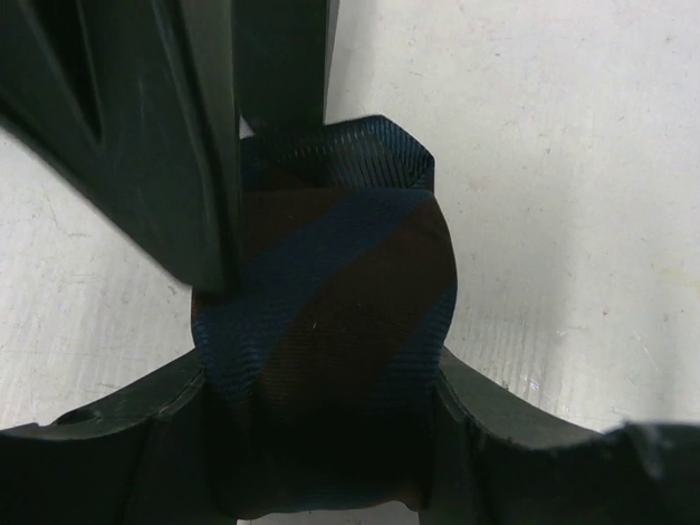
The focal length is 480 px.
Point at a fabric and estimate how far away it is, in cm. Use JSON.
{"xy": [319, 341], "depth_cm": 9.5}
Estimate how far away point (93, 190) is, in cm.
8.5
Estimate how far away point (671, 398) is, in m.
0.146
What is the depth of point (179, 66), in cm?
6.6
